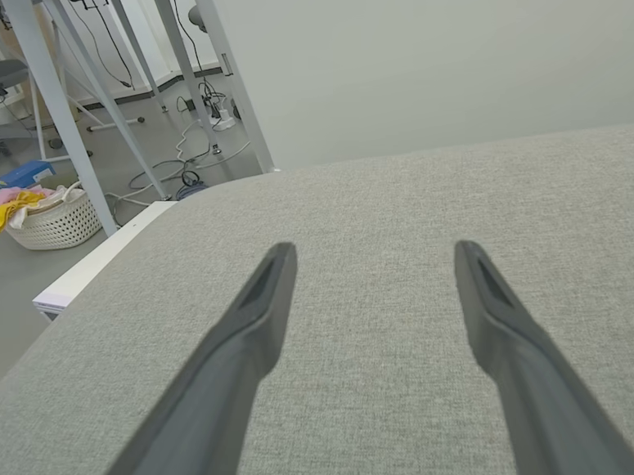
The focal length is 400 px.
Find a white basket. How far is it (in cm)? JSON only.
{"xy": [59, 227], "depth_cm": 119.6}
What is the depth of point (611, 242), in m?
0.24
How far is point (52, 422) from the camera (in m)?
0.24
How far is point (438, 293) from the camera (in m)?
0.24
